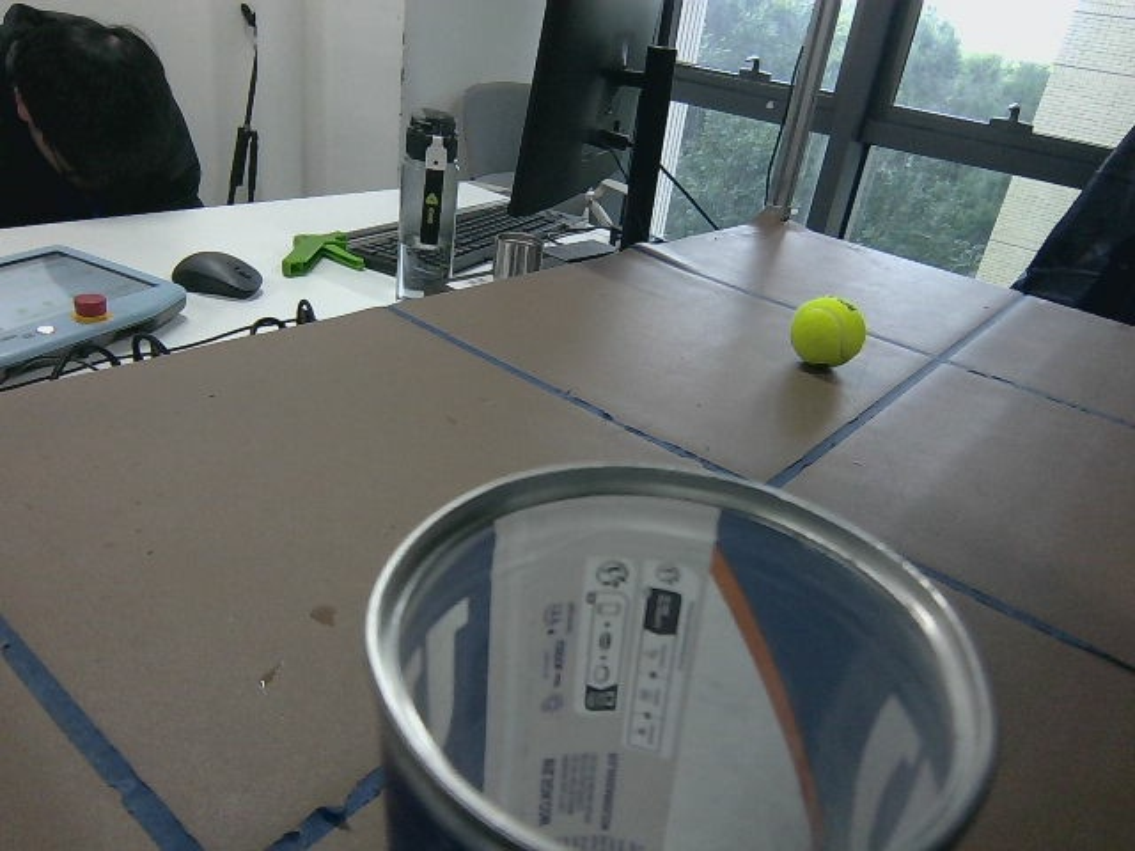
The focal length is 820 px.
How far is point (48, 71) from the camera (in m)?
1.180
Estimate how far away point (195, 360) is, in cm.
61.6
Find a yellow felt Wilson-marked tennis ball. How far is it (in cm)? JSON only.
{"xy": [829, 327], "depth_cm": 74.3}
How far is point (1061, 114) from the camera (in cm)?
226.8
